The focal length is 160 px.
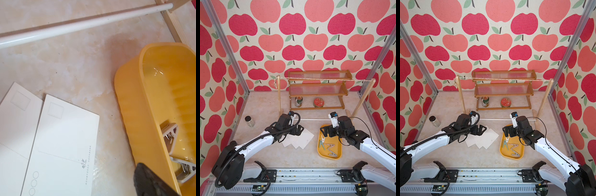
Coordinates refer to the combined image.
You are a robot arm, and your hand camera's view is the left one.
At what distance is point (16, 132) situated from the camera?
0.18 meters

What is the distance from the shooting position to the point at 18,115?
0.604ft

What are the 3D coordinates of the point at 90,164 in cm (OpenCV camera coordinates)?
(-1.4, 8.5, 23.6)

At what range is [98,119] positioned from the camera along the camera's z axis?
0.853ft

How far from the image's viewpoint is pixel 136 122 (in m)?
0.26

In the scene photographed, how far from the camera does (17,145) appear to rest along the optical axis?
0.18m

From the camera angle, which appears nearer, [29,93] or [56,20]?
[29,93]

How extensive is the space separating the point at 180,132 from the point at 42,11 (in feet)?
1.08

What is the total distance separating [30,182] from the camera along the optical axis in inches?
7.17

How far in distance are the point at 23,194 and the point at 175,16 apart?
1.593 feet

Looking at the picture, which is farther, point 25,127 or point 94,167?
point 94,167

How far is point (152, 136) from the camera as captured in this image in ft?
0.78

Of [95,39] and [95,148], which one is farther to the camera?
[95,39]

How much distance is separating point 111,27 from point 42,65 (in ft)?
0.56

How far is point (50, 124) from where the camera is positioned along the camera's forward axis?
0.21m

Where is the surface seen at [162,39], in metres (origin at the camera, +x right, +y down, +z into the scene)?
(0.139, -0.127, 0.416)

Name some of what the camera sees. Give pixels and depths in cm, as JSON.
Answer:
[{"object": "postcards", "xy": [48, 151], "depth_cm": 20.1}]

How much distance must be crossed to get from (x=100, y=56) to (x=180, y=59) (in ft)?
0.48
